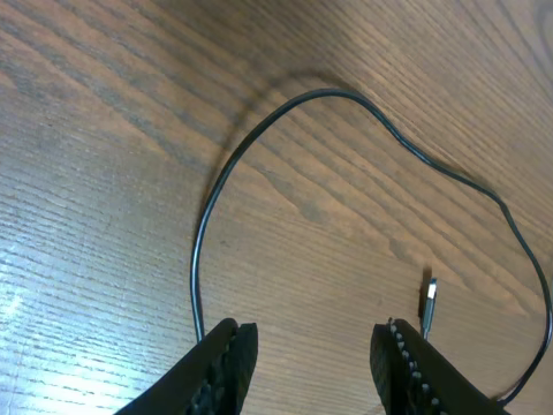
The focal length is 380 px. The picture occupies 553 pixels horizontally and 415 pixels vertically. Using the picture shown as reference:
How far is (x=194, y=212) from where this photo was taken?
0.736 feet

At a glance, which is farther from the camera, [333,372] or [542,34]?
[542,34]

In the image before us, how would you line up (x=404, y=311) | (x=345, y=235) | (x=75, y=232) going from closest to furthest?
(x=75, y=232) < (x=345, y=235) < (x=404, y=311)

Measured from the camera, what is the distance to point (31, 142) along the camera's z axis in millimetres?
192

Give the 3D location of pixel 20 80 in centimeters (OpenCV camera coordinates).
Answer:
(-11.9, -6.0, 18.7)

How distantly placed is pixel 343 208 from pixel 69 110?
0.17 metres

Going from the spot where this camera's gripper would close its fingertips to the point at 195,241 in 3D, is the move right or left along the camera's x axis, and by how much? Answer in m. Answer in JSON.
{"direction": "left", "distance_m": 0.056}

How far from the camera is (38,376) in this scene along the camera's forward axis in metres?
0.21

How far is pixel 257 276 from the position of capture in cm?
24.5

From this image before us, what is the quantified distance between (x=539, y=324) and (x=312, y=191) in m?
0.31

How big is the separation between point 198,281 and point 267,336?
0.206 feet

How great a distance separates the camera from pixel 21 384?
20.8 centimetres

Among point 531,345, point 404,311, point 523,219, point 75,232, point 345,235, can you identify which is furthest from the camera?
point 531,345

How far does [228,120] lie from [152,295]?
110 millimetres

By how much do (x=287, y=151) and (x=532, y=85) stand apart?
242 millimetres

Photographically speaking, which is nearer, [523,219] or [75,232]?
[75,232]

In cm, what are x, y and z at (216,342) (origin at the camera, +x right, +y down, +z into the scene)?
(-1.3, 2.9, 8.1)

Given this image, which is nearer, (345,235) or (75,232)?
(75,232)

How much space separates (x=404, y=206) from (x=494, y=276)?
0.13m

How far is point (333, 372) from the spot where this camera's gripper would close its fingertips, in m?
0.21

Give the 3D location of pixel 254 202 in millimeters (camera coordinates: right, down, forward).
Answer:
(-13, -3, 236)

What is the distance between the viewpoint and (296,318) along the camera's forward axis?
26.0cm

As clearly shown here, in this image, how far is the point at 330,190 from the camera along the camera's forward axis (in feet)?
0.83

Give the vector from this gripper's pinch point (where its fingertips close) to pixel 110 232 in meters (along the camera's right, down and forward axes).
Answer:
(-0.098, -0.021, 0.116)

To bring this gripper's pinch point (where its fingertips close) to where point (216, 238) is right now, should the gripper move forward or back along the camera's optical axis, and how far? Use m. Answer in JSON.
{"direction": "forward", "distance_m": 0.136}

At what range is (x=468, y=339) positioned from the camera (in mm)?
328

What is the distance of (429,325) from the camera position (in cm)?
30.4
